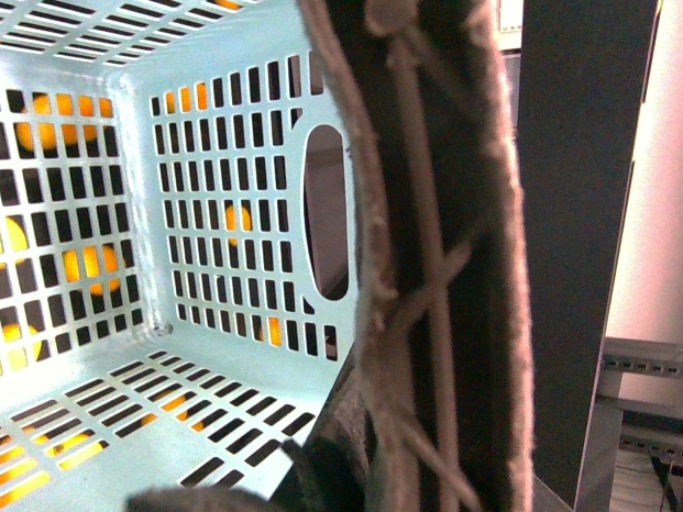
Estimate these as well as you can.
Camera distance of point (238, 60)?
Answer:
274 mm
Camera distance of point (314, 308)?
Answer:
293 mm
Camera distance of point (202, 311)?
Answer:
345 mm
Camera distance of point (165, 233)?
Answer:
339 mm
